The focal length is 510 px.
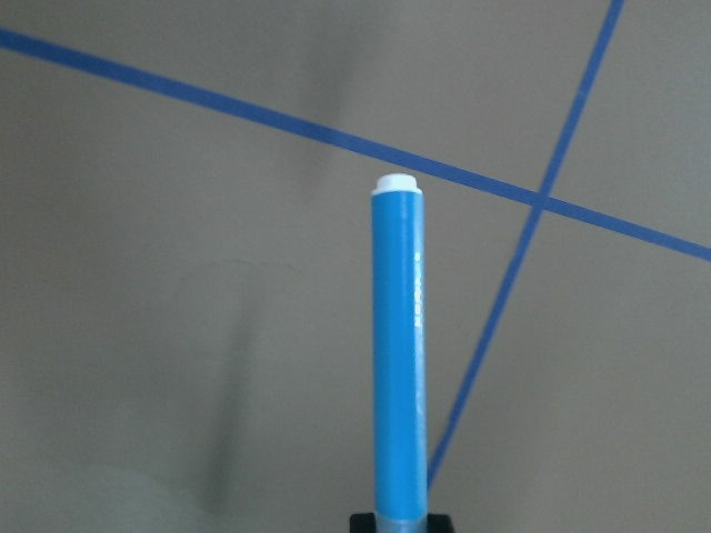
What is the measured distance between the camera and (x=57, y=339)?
12.40 inches

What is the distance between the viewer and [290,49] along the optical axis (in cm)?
30.4

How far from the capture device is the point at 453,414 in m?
0.408

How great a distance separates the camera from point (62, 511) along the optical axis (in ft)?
1.138

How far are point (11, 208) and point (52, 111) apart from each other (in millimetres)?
60

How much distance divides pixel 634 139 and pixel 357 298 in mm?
238

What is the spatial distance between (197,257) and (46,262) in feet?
0.281

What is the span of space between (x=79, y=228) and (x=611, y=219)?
0.372 m

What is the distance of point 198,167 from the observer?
12.16 inches

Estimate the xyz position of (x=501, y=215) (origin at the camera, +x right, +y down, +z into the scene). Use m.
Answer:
(0.105, -0.035, 0.370)

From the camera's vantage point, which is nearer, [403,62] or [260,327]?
[403,62]

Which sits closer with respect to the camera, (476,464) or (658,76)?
(658,76)

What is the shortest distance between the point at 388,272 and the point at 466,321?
0.851 feet

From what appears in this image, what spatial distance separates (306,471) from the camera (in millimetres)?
388

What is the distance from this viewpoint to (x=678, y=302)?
43.5cm

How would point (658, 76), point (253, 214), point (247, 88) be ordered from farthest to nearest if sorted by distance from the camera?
point (658, 76) → point (253, 214) → point (247, 88)

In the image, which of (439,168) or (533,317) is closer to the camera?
(439,168)

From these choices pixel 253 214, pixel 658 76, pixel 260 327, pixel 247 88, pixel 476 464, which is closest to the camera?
pixel 247 88

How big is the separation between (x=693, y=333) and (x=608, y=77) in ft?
0.800

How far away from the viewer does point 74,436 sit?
33.5 centimetres

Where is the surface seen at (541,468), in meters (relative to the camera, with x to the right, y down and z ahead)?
(0.163, 0.178, 0.448)

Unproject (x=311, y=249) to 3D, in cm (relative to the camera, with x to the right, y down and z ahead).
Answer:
(-2.9, -1.0, 34.1)

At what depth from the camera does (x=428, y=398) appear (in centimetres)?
39.7
